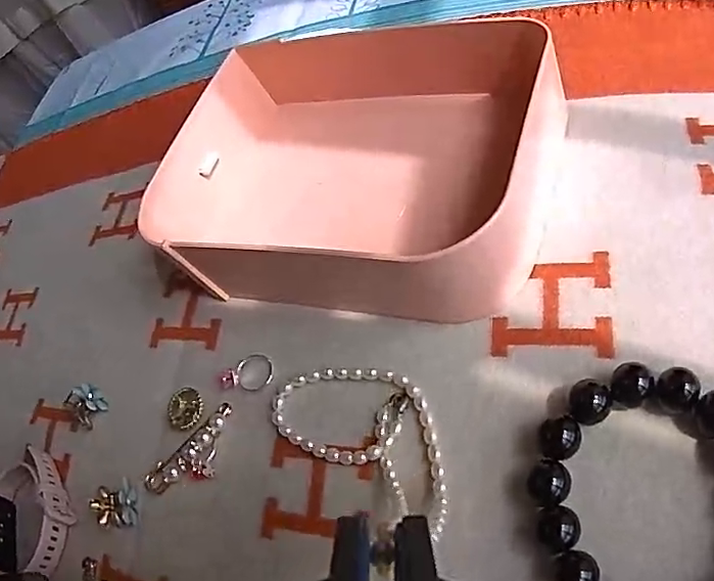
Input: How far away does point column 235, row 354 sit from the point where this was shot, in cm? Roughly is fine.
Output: Maybe 27 centimetres.
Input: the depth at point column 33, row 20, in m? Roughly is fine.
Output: Looks like 1.19 metres.
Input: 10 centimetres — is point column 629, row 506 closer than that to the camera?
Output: no
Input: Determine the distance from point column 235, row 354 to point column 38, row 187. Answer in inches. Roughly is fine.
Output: Best guess: 12 inches.
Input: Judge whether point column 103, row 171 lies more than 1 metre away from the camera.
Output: no
